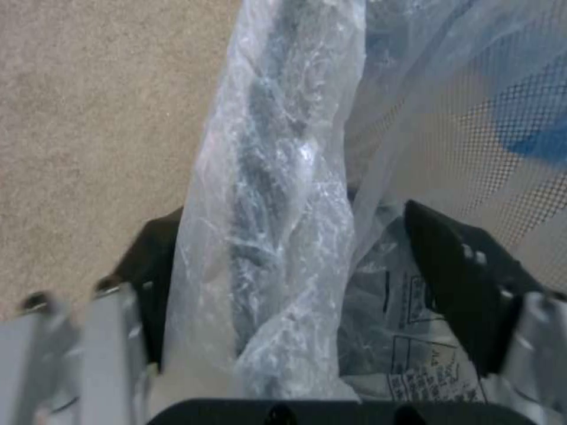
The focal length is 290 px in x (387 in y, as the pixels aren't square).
Q1. Estimate depth: the spot at (530, 116). Reply in plain English.
A1. 194 millimeters.

Q2. How far is the spot at (29, 37) from me, looking through this camera? Reply in plain English.
A2. 357 millimeters from the camera.

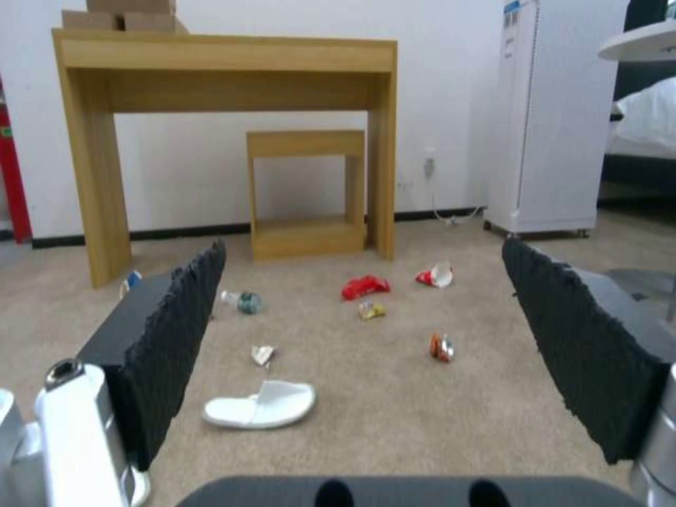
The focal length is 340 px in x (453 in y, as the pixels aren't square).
Q3. Estimate depth: the spot at (472, 154). Reply in plain English.
A3. 2373 millimeters.

Q4. How far is the spot at (569, 141) from me, looking through this camera? Reply in plain English.
A4. 1822 millimeters from the camera.

